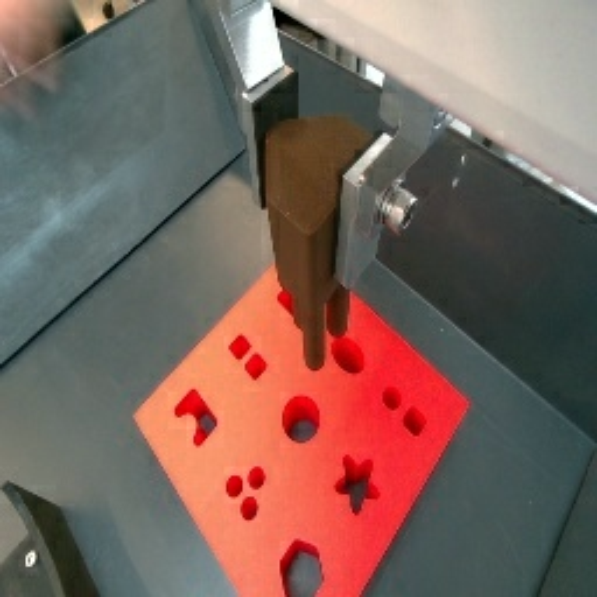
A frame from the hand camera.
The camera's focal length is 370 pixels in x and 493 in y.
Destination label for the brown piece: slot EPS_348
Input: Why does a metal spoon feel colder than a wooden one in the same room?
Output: Metal conducts heat away from your hand faster than wood does.
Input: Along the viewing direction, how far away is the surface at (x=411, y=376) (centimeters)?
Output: approximately 35.1 centimetres
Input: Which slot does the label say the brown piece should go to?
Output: The label says it should go to slot EPS_348.
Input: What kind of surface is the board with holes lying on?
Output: It is lying on a flat, dark grey surface inside a bin with raised sides.
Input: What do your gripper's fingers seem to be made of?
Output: Metal
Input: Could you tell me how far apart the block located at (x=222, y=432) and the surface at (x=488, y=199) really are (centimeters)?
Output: approximately 28.2 centimetres
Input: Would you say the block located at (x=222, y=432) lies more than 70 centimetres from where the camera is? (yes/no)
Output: no
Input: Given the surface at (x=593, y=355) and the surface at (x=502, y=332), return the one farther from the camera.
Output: the surface at (x=502, y=332)
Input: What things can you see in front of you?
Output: A brown pronged block, metal gripper fingers, a red board with holes
